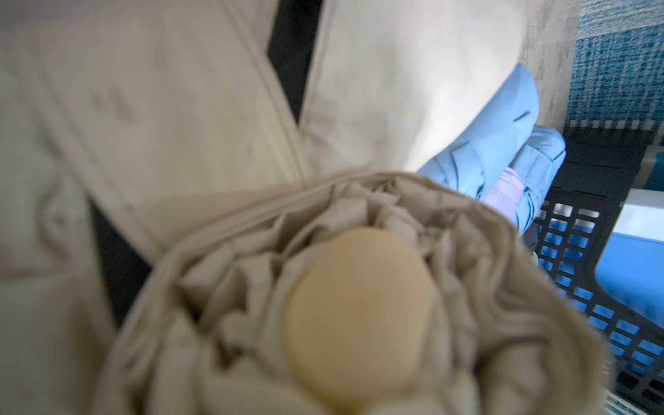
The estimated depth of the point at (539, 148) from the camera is 20.7 cm.
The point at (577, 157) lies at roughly 33.2 cm from the camera.
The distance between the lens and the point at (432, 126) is 8.6 cm.
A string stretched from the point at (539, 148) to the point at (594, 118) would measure 33.8 cm.
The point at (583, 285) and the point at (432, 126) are 37.5 cm apart.
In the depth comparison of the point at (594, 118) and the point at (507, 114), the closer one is the point at (507, 114).
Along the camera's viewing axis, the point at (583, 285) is 29.1 cm out.
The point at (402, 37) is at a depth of 7.4 cm.
